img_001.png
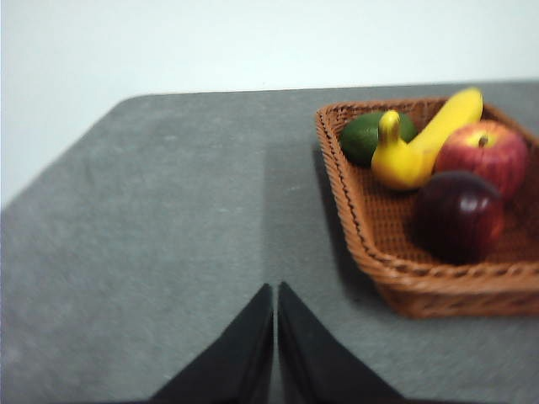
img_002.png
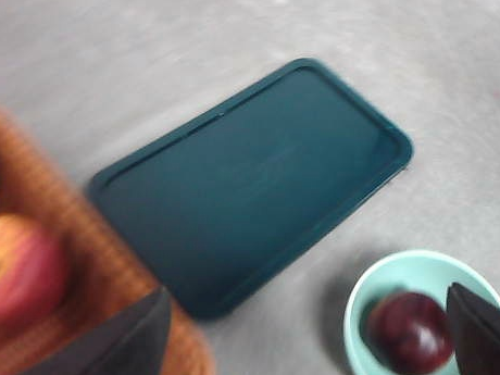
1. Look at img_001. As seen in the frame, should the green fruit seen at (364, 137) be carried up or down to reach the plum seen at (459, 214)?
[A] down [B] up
A
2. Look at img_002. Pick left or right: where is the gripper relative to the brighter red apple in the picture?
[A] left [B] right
B
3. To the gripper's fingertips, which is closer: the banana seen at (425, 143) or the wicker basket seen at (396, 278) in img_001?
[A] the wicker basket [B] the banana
A
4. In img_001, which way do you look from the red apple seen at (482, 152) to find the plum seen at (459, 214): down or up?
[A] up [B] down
B
